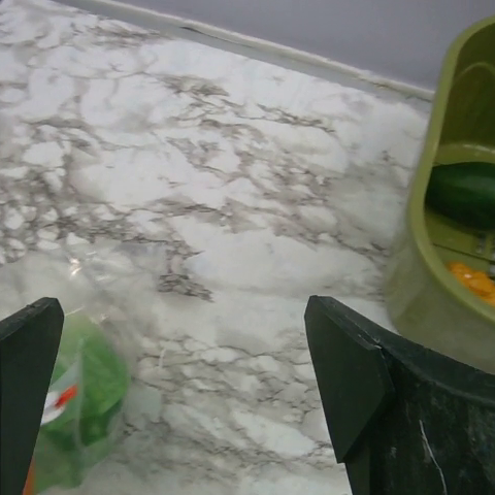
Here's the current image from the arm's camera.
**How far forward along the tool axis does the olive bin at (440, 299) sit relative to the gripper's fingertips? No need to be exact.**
0.08 m

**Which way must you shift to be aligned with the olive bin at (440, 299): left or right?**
right

